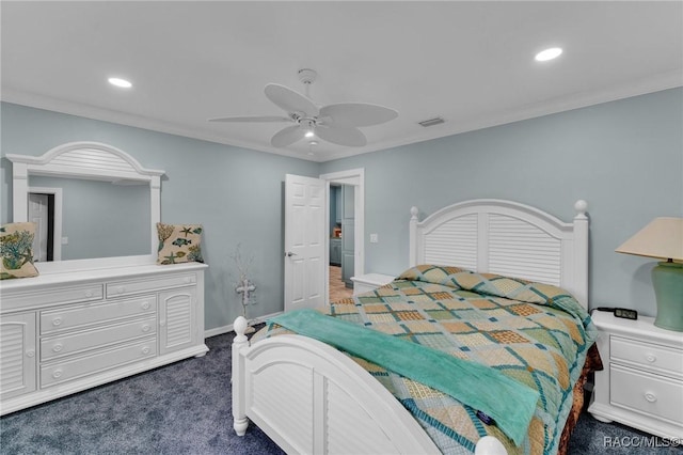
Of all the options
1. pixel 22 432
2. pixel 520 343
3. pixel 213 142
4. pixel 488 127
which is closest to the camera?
pixel 520 343

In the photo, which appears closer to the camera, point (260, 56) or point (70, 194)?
point (260, 56)

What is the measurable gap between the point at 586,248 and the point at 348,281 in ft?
13.7

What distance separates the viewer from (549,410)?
3.91 feet

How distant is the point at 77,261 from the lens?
106 inches

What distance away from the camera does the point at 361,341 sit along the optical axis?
153 cm

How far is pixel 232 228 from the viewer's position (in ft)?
12.0

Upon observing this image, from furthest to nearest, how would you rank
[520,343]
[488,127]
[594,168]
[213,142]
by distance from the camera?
[213,142] > [488,127] > [594,168] > [520,343]

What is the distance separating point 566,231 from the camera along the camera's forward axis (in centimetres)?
249

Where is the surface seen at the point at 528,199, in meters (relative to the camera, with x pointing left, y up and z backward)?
(-1.70, 0.26, -2.74)

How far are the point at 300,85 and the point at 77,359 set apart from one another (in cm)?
270

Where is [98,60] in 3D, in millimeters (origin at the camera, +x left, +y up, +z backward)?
(1544, 1062, -1926)

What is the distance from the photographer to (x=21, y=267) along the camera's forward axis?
2.28 meters

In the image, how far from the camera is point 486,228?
9.62 feet

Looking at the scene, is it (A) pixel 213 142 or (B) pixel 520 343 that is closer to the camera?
(B) pixel 520 343

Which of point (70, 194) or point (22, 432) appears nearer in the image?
point (22, 432)

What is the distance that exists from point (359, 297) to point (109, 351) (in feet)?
6.91

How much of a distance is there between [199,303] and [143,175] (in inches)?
54.3

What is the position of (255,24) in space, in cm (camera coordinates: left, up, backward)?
(44, 105, -156)

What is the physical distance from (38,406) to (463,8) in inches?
145

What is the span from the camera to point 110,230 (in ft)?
9.37

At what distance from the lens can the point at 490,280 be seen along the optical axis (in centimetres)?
262

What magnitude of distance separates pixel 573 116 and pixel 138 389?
4.17 meters
